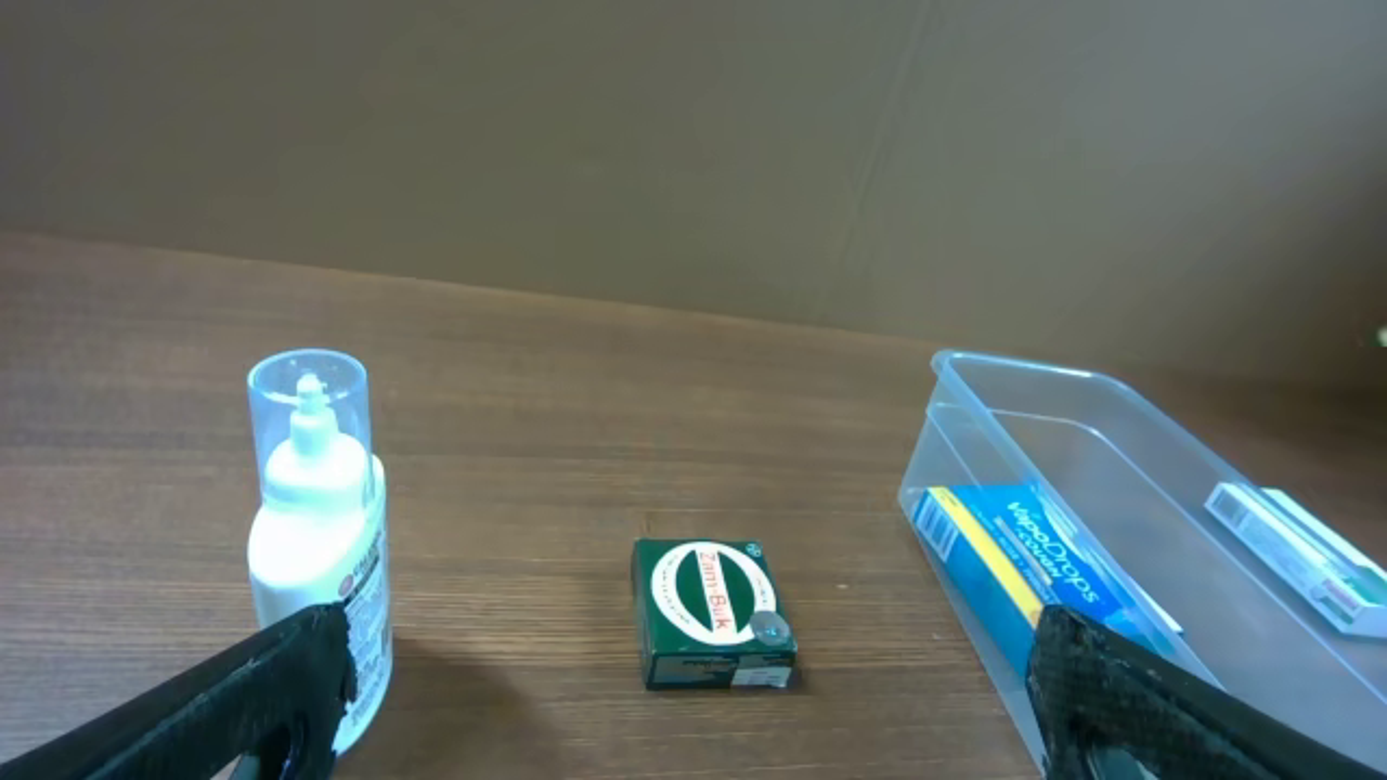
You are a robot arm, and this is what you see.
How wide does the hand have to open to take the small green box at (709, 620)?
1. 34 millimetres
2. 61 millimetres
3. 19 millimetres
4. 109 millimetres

2

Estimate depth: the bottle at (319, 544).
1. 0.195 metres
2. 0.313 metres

1

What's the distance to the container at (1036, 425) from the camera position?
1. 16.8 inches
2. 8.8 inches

1

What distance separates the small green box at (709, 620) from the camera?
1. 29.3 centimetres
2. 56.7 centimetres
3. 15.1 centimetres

1

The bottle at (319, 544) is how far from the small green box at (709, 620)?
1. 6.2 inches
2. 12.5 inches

1

